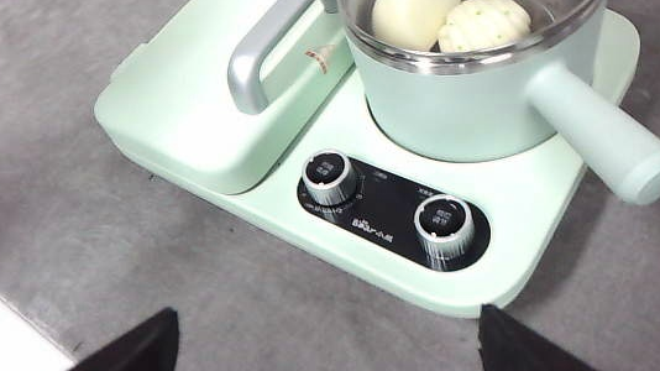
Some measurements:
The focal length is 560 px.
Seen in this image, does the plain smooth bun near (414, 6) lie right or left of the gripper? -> Right.
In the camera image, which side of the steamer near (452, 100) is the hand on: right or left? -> Left.
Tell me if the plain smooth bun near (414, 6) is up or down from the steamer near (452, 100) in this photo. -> Up.
